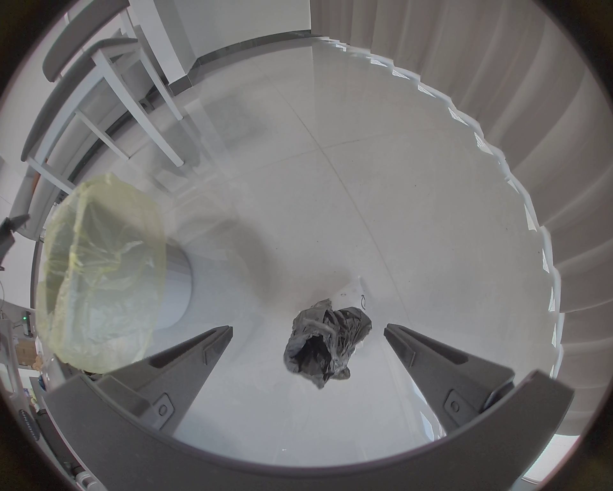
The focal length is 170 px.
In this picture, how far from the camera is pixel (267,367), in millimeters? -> Looks like 241 millimeters.
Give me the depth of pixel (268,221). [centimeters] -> About 32.3 centimeters.
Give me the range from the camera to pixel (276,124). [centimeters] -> 42.2 centimeters from the camera.
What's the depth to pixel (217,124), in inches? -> It's 18.0 inches away.
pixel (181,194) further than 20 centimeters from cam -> Yes
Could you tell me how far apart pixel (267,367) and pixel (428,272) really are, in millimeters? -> ~342 millimeters
